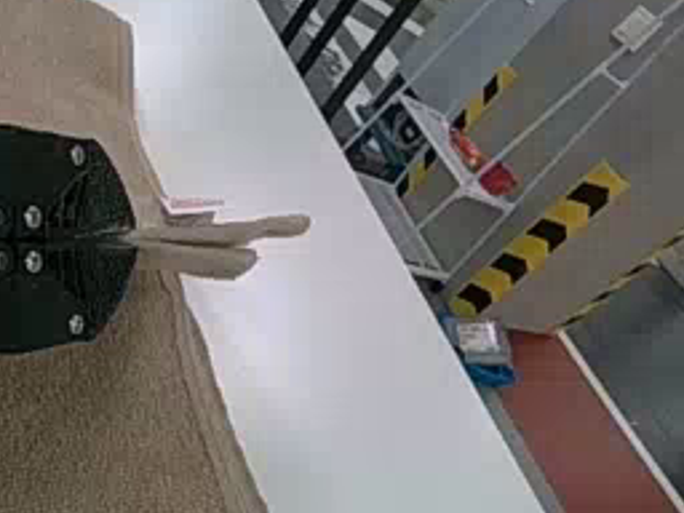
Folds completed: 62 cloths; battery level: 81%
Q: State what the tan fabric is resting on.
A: The tan fabric is on a white tabletop.
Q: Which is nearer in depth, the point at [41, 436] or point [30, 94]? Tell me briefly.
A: Going with the point at [41, 436].
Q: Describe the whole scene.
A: A black gripper with pale fingers reaches in from the left over tan fabric lying on a white tabletop. Beyond the table, the view is tilted and shows a grey floor or wall area with yellow and black striped markings, a pale metal frame with a red item on it, and a reddish-brown strip of floor.
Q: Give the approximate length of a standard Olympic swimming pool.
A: 50 metres
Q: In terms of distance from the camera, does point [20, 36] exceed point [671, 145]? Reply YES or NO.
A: NO
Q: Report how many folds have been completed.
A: 62 cloths have been folded.
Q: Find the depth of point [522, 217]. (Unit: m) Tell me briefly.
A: 2.159 m.
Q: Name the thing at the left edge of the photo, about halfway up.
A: a black gripper with metal screws
